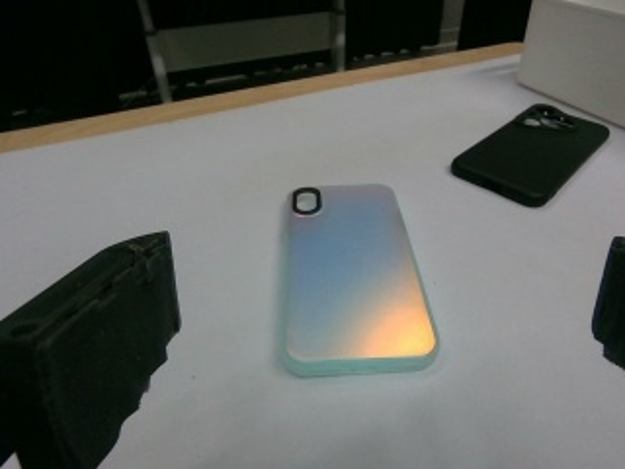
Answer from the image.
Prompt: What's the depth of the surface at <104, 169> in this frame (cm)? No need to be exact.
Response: Approx. 34 centimeters

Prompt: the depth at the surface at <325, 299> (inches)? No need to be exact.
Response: Approx. 9 inches

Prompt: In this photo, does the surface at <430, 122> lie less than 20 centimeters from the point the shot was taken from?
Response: No

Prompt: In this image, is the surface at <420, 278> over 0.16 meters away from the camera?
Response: Yes

